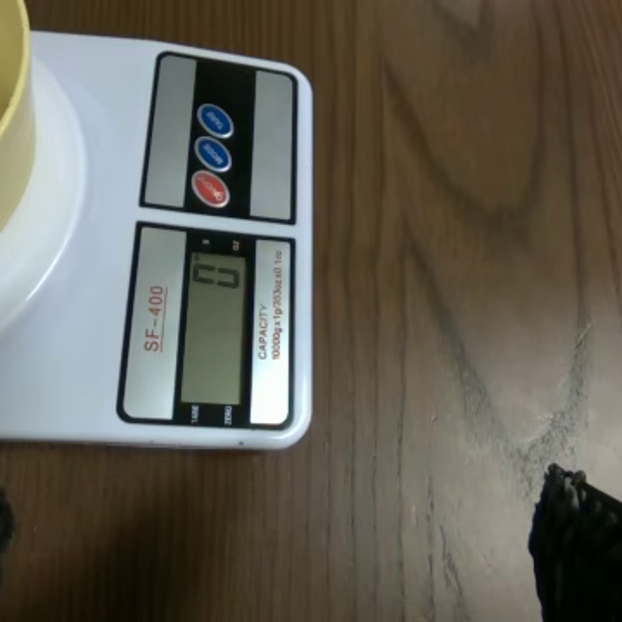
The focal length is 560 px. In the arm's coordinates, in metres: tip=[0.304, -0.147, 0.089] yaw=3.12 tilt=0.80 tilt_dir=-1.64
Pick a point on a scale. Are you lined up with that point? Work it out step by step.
Scale: at (118, 329)
Spot straight below the gripper: (257, 511)
Offset right in the image ~ -0.047 m
Offset up in the image ~ 0.055 m
Image right, in the arm's axes = (cos(yaw), sin(yaw)) = (cos(3.12), sin(3.12)) = (-1.000, 0.022)
Image up, in the arm's axes = (-sin(yaw), cos(yaw)) = (-0.022, -1.000)
Move = offset right * image right + offset up * image up = -0.047 * (-1.000, 0.022) + 0.055 * (-0.022, -1.000) = (0.046, -0.056) m
New position = tip + move = (0.304, -0.147) + (0.046, -0.056) = (0.350, -0.203) m
Length of the move = sqrt(0.046**2 + (-0.056)**2) = 0.072 m
Lined up (within 0.02 m)? 0.072 >= 0.02, so no
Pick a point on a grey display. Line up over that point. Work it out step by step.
Grey display: at (216, 270)
Spot straight below the gripper: (257, 511)
Offset right in the image ~ -0.017 m
Offset up in the image ~ 0.078 m
Image right, in the arm's axes = (cos(yaw), sin(yaw)) = (cos(3.12), sin(3.12)) = (-1.000, 0.022)
Image up, in the arm's axes = (-sin(yaw), cos(yaw)) = (-0.022, -1.000)
Move = offset right * image right + offset up * image up = -0.017 * (-1.000, 0.022) + 0.078 * (-0.022, -1.000) = (0.015, -0.078) m
New position = tip + move = (0.304, -0.147) + (0.015, -0.078) = (0.319, -0.225) m
Length of the move = sqrt(0.015**2 + (-0.078)**2) = 0.079 m
Lined up already (within 0.02 m)? 0.079 >= 0.02, so no
